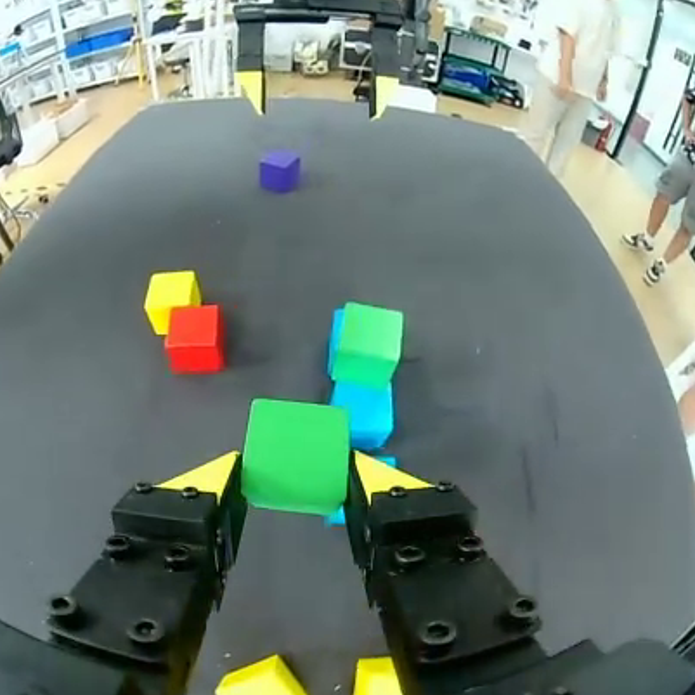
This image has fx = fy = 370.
How much is the width of the green cube near (295,449)? Reply in plain English.
Answer: My estimate is 0.028 m.
What distance is the green cube near (295,449) from the camera at? Reply in plain English.
Answer: 0.093 m from the camera.
